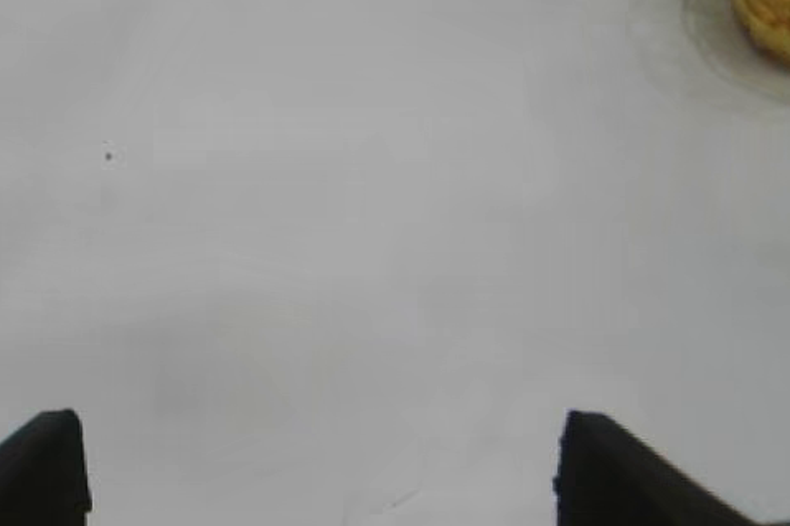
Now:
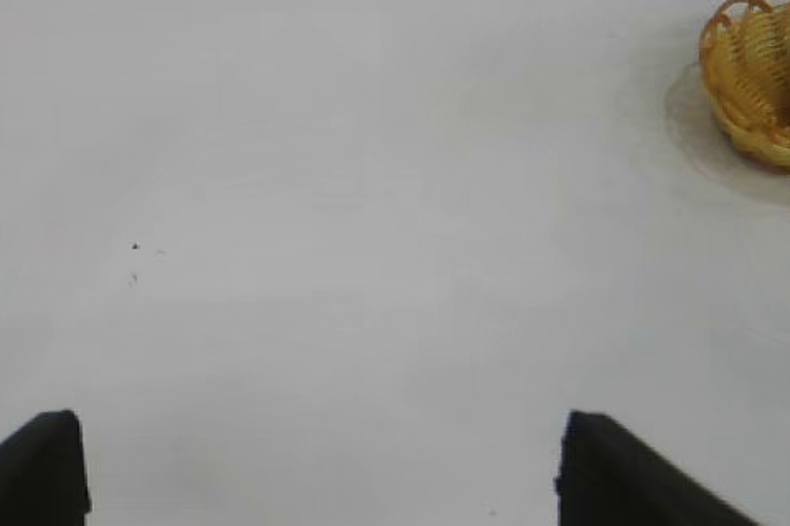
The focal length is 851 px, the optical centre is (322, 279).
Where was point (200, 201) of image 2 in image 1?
[181, 104]
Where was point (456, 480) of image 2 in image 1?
[450, 401]
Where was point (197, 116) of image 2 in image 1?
[175, 6]
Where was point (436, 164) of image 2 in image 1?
[434, 61]
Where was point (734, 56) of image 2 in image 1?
out of view
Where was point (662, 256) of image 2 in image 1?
[671, 163]
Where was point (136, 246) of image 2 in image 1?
[114, 153]
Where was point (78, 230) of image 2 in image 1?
[52, 135]
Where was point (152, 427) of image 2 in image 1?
[138, 348]
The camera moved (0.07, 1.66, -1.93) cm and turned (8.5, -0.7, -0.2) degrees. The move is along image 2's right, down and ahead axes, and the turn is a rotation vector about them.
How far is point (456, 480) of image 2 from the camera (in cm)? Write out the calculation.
In image 1: (450, 401)
Lens distortion: small
Corrected for the turn = (450, 401) rotated by (-8.5, 0.7, 0.2) degrees = (464, 535)
Disparity in y = 535 - 480 = 55 px
Pixels from centre = 535 - 279 = 256 px
Depth = (focal length * move down - pixels from centre * move ahead) / disparity = (851 * 1.66 - 256 * (-1.93)) / 55 = (1412.66 - (-494.08)) / 55 = 1906.74 / 55 = 34.7 cm
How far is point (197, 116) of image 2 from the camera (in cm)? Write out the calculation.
In image 1: (175, 6)
Lens distortion: small
Corrected for the turn = (175, 6) rotated by (-8.5, 0.7, 0.2) degrees = (191, 140)
Disparity in y = 140 - 116 = 24 px
Pixels from centre = 140 - 279 = -139 px
Depth = (focal length * move down - pixels from centre * move ahead) / disparity = (851 * 1.66 - (-139) * (-1.93)) / 24 = (1412.66 - 268.27) / 24 = 1144.39 / 24 = 47.7 cm
